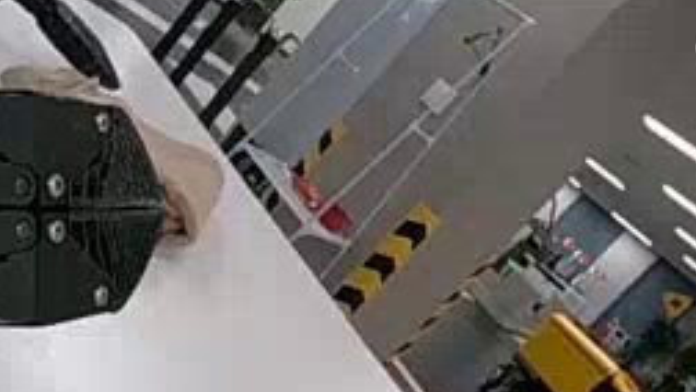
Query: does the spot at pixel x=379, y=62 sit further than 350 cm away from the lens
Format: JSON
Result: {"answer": false}
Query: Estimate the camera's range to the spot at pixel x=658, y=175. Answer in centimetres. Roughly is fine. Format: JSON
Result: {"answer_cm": 795}
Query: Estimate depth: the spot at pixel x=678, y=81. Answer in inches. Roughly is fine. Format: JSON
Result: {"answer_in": 192}
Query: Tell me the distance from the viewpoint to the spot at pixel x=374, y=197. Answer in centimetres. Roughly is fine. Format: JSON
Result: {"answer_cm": 254}
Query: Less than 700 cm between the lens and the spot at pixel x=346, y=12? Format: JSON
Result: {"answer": true}
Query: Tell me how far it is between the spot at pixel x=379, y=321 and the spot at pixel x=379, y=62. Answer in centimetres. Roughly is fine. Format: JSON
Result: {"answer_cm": 119}
